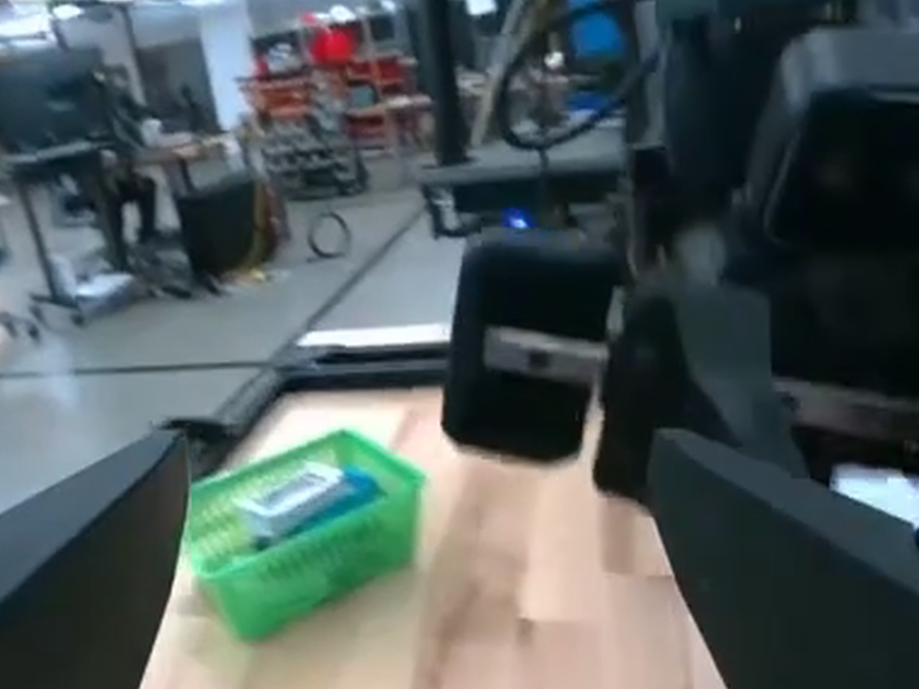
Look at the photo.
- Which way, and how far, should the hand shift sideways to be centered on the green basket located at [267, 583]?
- Maybe 6.1 cm to the left.
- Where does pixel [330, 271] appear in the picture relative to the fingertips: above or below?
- In the picture, pixel [330, 271] is above the fingertips.
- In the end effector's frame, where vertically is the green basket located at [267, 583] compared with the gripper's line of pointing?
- Shift 24.3 cm down to line up.
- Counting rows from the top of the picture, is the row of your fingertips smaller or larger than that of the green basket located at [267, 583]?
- The row number is smaller for the fingertips.
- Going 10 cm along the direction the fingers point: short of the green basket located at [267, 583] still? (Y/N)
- Y
